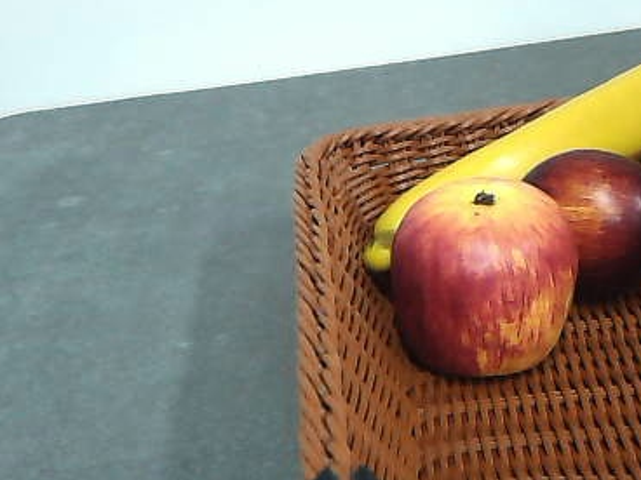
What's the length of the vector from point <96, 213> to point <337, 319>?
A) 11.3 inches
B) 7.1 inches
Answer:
A)
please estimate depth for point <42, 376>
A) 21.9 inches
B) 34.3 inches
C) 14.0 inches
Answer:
C)
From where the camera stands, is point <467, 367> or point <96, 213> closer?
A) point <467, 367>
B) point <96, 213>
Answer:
A)
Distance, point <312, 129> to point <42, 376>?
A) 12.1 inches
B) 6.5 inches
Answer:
A)
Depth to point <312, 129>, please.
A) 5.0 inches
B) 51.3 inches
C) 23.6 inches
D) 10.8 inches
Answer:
C)
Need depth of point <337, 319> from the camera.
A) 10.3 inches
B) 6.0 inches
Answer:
A)
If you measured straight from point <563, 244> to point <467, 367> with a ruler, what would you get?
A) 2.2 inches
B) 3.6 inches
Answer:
A)
